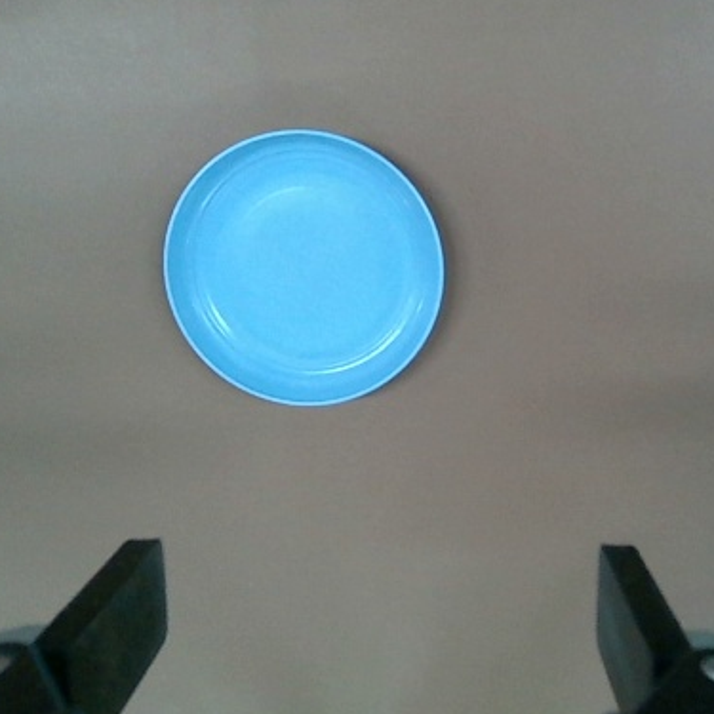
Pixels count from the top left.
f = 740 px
Along where the gripper points, the separation between its tips and the blue plate near (303, 244) is 384 mm.
The left/right displacement of the blue plate near (303, 244) relative to the tool tip is 83 mm to the left.
Aligning the fingers with the blue plate near (303, 244), as seen in the wrist camera, takes a vertical move of 52 mm up.
